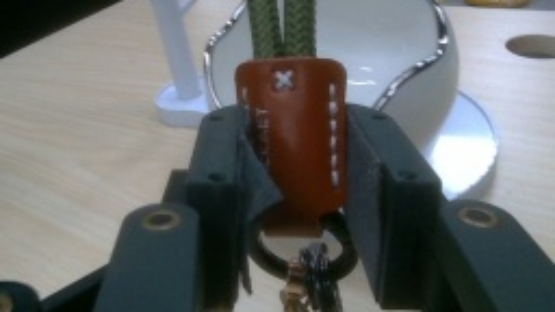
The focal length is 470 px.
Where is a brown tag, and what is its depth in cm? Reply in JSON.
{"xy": [287, 87], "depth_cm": 9.3}
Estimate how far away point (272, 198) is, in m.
0.086
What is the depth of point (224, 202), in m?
0.073
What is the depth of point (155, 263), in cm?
6.0
